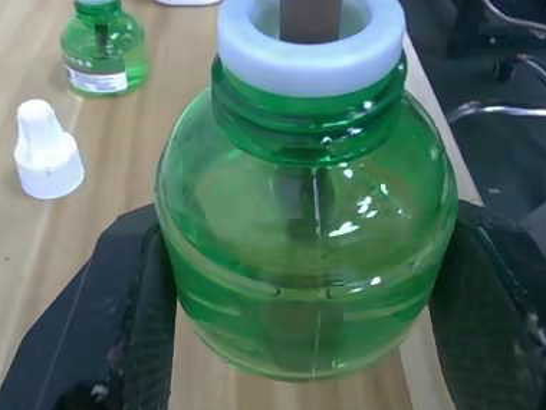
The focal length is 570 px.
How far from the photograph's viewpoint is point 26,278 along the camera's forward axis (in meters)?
0.213

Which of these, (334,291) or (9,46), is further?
(9,46)

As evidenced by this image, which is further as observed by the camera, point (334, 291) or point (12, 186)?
point (12, 186)

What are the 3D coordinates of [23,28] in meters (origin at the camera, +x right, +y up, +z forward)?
(-0.158, 0.111, 0.343)

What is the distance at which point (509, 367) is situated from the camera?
2.67 inches

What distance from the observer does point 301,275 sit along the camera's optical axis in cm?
7.2

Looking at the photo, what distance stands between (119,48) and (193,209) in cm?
24.1

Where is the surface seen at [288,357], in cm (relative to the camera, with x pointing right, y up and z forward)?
(0.2, -2.1, 8.2)

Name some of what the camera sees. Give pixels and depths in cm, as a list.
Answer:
- green liquid bottle (305, 223): 7.0 cm
- white cap (46, 151): 22.5 cm

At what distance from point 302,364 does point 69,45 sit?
25.3 centimetres

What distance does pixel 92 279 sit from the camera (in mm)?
70

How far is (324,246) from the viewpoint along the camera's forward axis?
2.78 inches

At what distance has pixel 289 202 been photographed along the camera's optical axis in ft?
0.227

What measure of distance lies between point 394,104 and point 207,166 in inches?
0.95

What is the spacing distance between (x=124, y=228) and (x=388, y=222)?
0.037m

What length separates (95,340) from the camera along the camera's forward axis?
61 millimetres

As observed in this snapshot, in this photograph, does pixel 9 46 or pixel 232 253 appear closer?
pixel 232 253

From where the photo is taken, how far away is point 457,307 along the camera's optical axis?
3.23 inches
